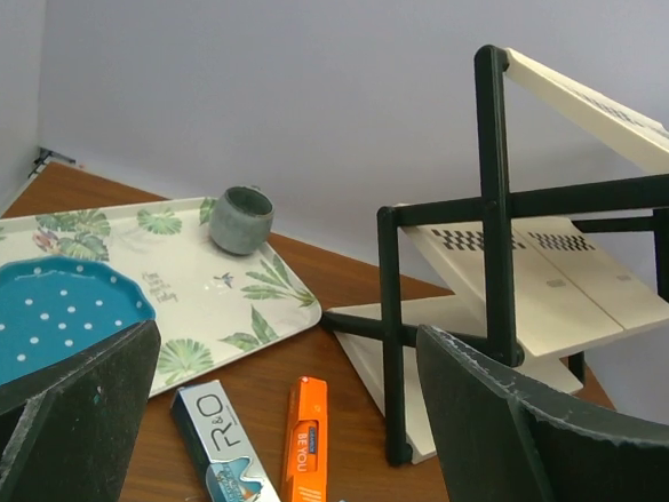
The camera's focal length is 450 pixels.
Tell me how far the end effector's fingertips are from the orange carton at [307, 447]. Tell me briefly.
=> My estimate: 0.387m.
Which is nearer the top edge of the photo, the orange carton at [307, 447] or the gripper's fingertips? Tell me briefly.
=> The gripper's fingertips are nearer the top of the photo than the orange carton at [307, 447].
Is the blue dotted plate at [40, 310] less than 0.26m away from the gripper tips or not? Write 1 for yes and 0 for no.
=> 0
